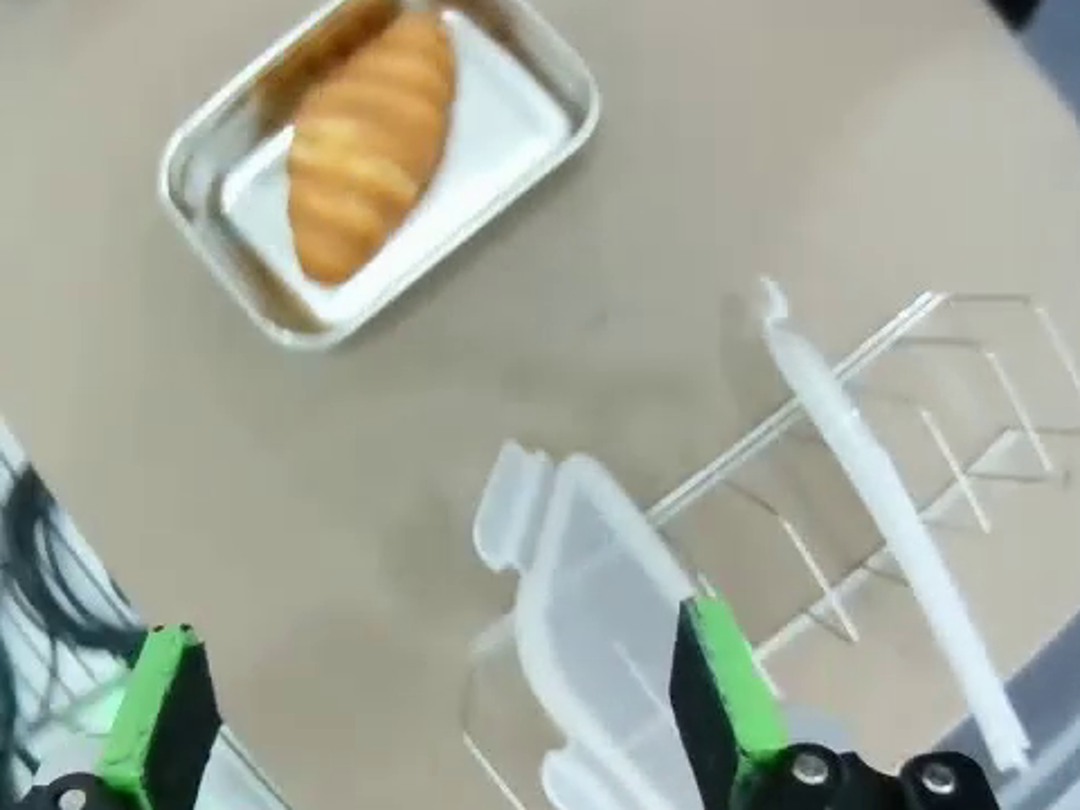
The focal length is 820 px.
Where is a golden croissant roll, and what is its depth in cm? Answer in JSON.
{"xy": [370, 131], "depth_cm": 34.9}
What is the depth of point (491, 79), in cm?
38.2
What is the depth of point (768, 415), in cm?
37.8
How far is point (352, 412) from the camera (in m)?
0.406
